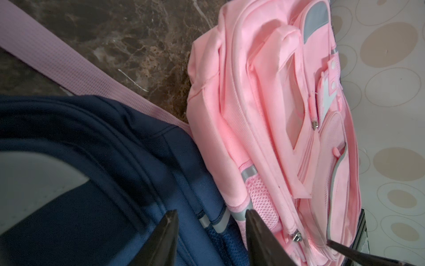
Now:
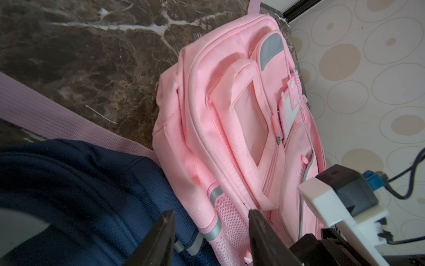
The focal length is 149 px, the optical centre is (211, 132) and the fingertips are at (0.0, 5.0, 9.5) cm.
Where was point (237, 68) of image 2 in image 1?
[282, 33]
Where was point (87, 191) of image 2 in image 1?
[122, 152]
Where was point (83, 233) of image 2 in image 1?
[119, 193]
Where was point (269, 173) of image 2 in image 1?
[305, 159]
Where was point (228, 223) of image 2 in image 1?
[257, 207]
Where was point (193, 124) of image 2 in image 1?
[235, 89]
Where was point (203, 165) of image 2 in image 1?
[237, 140]
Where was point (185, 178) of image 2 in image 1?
[220, 150]
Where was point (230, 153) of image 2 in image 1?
[267, 131]
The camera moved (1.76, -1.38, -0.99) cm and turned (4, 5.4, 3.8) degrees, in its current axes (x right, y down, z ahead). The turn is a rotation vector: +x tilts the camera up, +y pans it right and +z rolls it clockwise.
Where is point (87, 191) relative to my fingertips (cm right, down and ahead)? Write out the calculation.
In image 1: (122, 152)
Lens distortion: small, but non-square pixels can throw off triangulation
Depth ≈ 9.5 cm
Right of the camera ≈ -8.0 cm
Down from the camera ≈ 3.6 cm
From the fingertips = (right, down, depth) - fingertips = (-8.0, 3.6, 9.5) - (0.0, 5.0, 9.5) = (-8.0, -1.4, 0.0) cm
Between the fingers? no
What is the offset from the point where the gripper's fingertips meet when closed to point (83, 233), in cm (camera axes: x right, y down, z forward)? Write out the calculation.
In image 1: (119, 193)
Lens distortion: small
Corrected for the turn = (119, 193) rotated by (-4, -5.4, -3.8) degrees = (100, 217)
Parallax in x = 100 - 83 = 17 px
Pixels from centre = 100 - 211 = -111 px
Depth = (focal length · move right - pixels from centre · move ahead) / parallax = (149 · 1.76 - (-111) · (-0.99)) / 17 = (262.24 - 109.89) / 17 = 152.35 / 17 = 9.0 cm
Right of the camera ≈ -7.8 cm
Down from the camera ≈ 5.7 cm
From the fingertips = (right, down, depth) - fingertips = (-7.8, 5.7, 9.0) - (0.0, 5.0, 9.5) = (-7.8, 0.7, -0.5) cm
Between the fingers? no
